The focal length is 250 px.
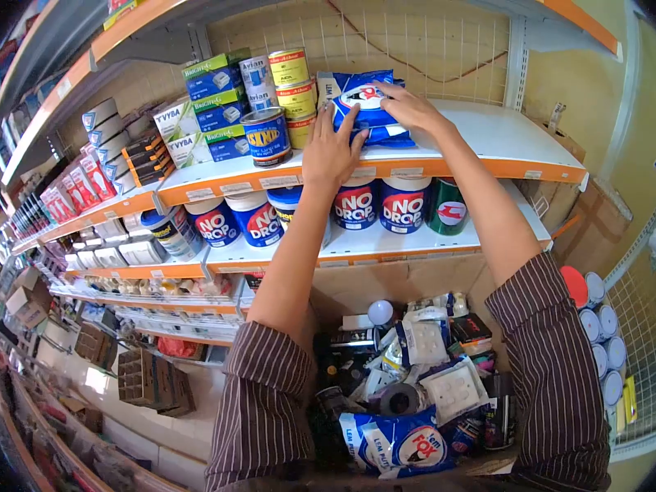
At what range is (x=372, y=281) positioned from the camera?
1.800 ft

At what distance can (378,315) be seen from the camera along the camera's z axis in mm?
605

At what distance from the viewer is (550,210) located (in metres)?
1.003

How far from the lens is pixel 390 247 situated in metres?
0.531

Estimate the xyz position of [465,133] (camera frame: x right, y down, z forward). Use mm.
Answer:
(551, -453, 836)

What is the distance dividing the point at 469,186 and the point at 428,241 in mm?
312

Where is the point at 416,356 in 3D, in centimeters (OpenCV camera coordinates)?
(18.8, 23.5, 48.2)

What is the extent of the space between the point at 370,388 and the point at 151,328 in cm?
127.8

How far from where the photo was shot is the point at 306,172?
0.335m

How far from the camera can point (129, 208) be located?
0.430 m

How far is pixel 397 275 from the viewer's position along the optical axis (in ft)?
1.751

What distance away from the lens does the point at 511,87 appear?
1.632 ft

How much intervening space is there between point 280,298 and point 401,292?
1.403ft

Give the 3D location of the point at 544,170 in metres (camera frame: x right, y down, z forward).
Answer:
(0.618, -0.218, 0.502)

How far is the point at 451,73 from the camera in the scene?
0.526 m

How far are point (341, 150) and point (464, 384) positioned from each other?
0.474 metres
